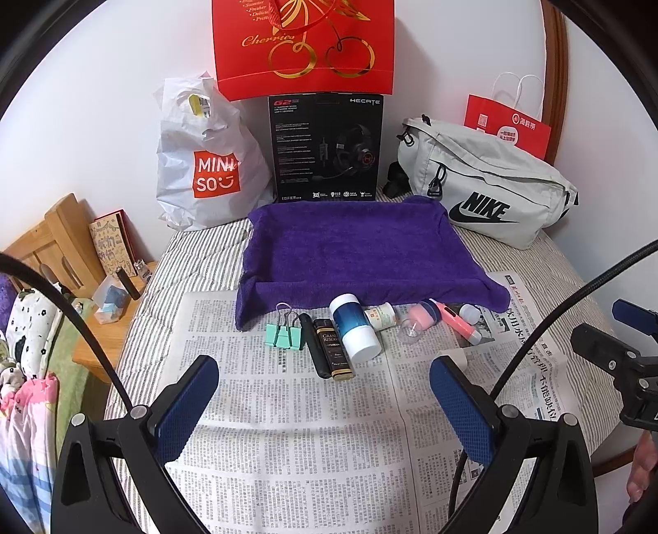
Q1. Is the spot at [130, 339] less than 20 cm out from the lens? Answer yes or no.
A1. No

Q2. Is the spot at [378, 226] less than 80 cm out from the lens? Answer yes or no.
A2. Yes

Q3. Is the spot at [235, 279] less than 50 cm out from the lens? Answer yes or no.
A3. Yes

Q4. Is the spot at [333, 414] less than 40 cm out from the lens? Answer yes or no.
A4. Yes

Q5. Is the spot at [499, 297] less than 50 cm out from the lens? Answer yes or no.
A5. Yes

